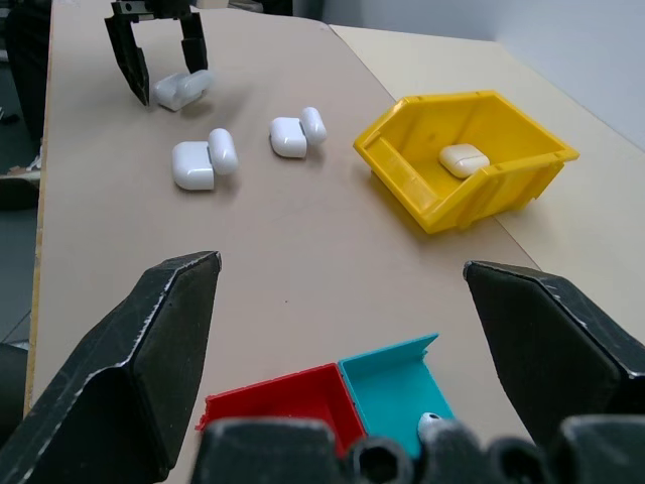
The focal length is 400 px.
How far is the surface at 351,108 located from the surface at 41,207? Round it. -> 0.33 meters
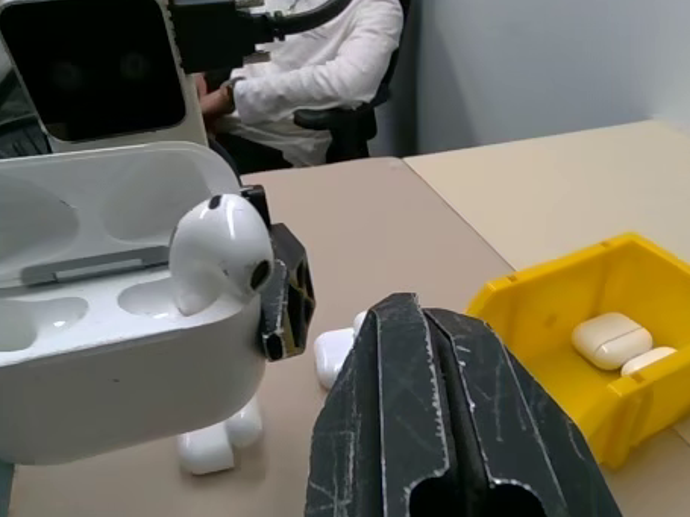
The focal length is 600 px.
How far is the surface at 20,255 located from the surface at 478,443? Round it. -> 0.09 meters
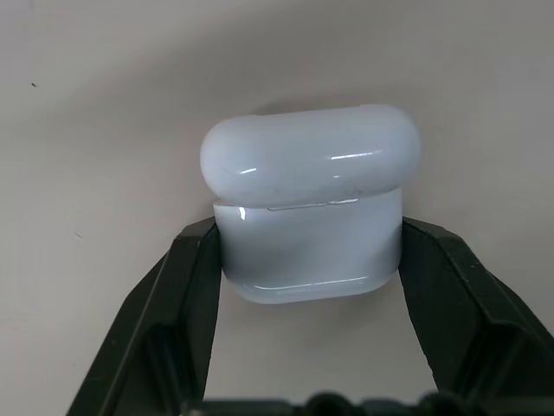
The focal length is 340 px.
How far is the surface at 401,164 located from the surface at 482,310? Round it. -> 0.03 meters
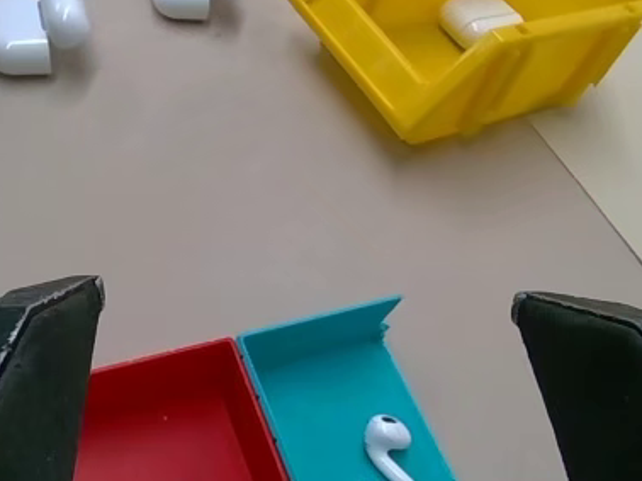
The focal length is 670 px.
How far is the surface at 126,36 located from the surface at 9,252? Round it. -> 0.15 meters
